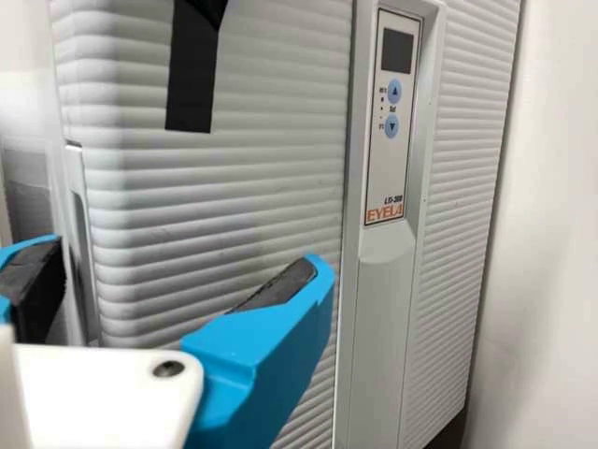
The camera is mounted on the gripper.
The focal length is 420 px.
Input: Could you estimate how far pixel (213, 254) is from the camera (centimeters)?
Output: Looks like 18.7 cm.
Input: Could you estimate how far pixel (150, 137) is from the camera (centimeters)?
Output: Looks like 15.9 cm.
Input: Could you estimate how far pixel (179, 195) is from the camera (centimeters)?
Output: Looks like 17.1 cm.
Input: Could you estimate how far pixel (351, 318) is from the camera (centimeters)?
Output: Looks like 25.3 cm.
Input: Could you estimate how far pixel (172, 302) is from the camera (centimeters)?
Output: Looks like 18.0 cm.
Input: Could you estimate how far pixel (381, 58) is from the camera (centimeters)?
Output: Looks like 23.0 cm.
